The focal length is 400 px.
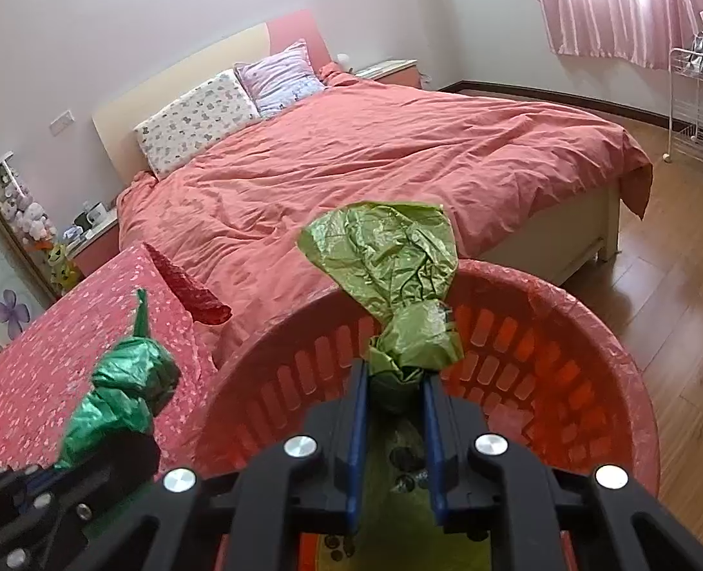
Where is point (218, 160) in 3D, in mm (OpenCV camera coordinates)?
(-632, -572, 1715)

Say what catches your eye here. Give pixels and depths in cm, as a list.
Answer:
- dark green trash bag [129,388]: 11.9 cm
- bed [384,156]: 107.5 cm
- light green bag [392,252]: 14.7 cm

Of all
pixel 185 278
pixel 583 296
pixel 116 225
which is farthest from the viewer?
pixel 116 225

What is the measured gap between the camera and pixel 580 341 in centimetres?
19.1

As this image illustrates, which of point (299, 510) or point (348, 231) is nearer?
point (299, 510)

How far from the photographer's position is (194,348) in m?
0.465

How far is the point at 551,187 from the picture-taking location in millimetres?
740

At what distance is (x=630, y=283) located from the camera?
38.62 inches

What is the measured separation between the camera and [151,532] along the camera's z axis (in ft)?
0.181

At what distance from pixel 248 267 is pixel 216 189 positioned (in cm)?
75.5

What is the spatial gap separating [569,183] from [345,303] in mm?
705

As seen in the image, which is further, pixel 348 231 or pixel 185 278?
pixel 185 278

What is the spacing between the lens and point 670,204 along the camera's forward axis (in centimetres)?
113.4

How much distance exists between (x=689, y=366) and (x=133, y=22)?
9.529 ft

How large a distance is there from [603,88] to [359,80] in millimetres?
1423

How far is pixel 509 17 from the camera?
6.530 ft

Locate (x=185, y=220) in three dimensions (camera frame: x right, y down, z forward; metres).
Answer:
(-0.574, -0.218, 1.265)

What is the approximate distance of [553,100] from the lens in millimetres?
2126
